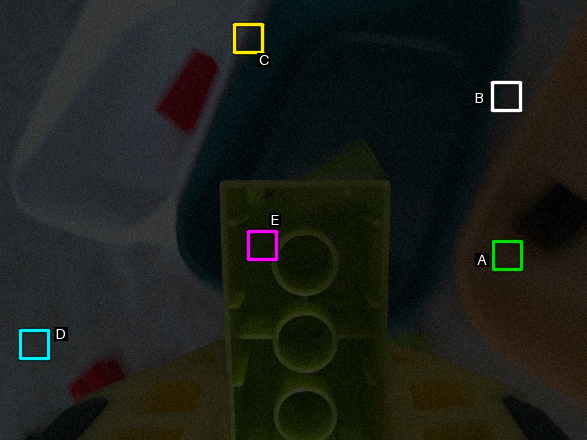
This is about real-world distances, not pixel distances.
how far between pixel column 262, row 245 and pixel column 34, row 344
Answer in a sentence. As the crow flies, pixel column 262, row 245 to pixel column 34, row 344 is 331mm.
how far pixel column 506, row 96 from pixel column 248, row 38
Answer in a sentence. Taking depth into account, pixel column 506, row 96 and pixel column 248, row 38 are 190mm apart.
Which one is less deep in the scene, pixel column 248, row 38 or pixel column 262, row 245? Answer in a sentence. Between pixel column 248, row 38 and pixel column 262, row 245, the one more in the foreground is pixel column 262, row 245.
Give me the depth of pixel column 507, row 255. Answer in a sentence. The camera sees pixel column 507, row 255 at a depth of 228mm.
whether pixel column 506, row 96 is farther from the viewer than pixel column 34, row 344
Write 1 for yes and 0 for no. 0
